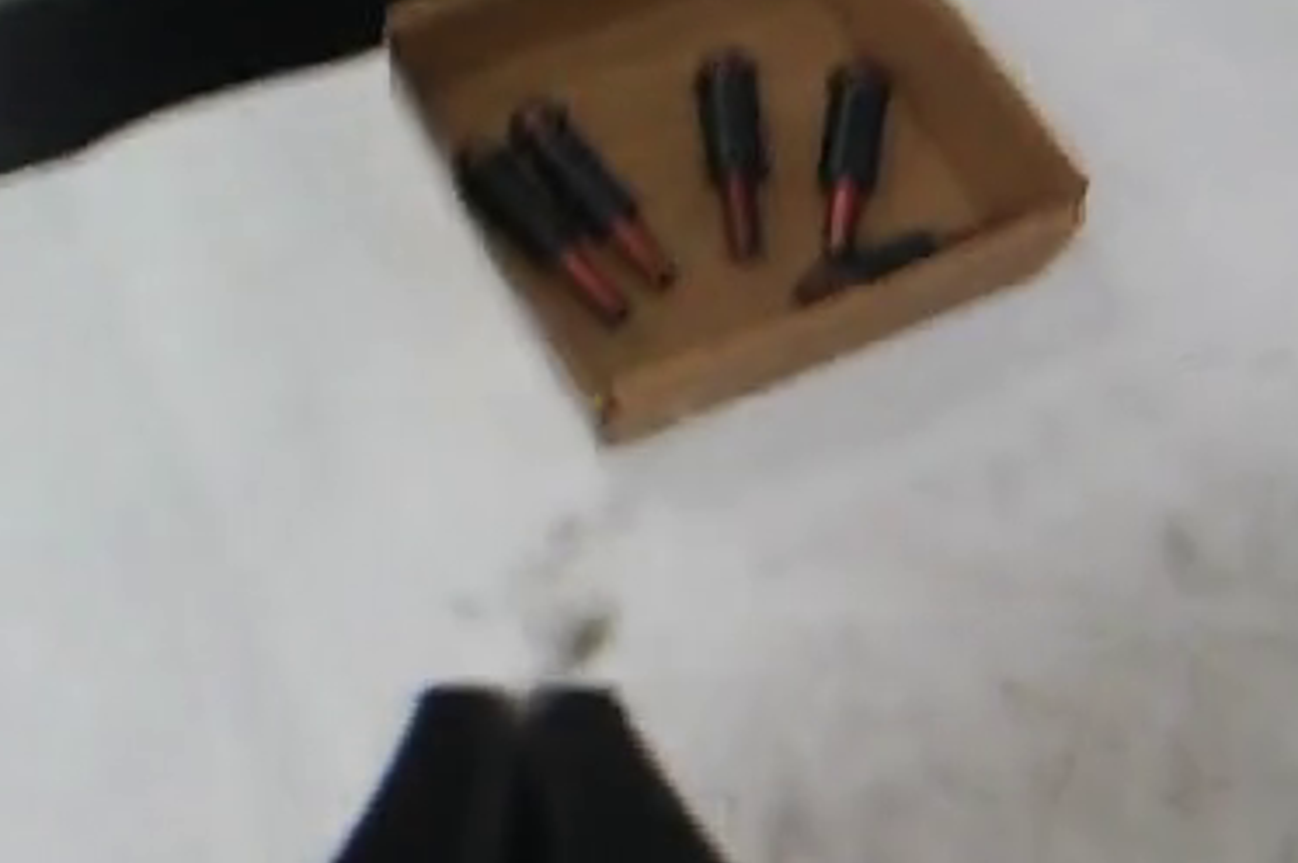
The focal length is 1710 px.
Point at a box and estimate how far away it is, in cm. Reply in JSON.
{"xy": [833, 332], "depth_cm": 50.7}
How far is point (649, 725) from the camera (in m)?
0.463
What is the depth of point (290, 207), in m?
0.566
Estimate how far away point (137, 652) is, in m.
0.477
